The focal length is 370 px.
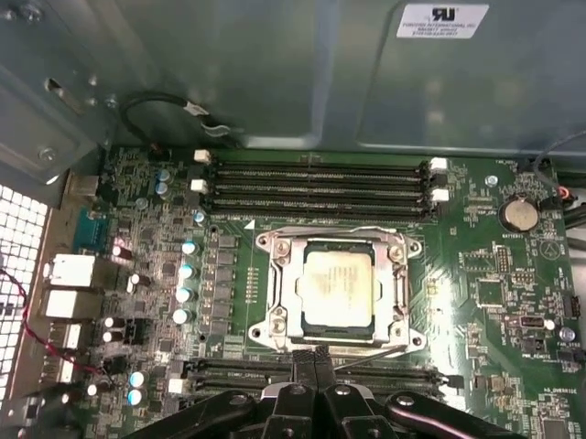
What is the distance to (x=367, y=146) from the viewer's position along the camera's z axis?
0.777 feet

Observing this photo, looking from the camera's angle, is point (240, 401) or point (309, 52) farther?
point (309, 52)

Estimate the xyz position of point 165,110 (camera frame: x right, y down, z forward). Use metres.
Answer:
(-0.072, -0.064, 0.206)

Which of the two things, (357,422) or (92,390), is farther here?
(92,390)

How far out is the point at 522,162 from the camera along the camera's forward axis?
237mm

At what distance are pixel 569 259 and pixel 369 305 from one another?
0.427ft

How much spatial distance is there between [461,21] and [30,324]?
9.63 inches

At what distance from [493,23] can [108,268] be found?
0.225 metres

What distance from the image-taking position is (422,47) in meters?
0.150

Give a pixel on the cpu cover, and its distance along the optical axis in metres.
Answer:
(396, 286), 0.214 metres

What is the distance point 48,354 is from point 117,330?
36 millimetres

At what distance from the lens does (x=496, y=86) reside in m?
0.173

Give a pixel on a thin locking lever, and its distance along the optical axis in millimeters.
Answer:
[382, 354], 208 millimeters

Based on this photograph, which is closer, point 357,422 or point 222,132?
point 357,422

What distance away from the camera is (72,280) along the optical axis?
19.6 cm

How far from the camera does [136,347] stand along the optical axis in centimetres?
21.4

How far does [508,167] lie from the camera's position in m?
0.238

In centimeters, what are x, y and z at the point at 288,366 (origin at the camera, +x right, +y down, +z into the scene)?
(-0.1, 8.2, 20.8)

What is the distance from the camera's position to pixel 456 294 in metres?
0.218
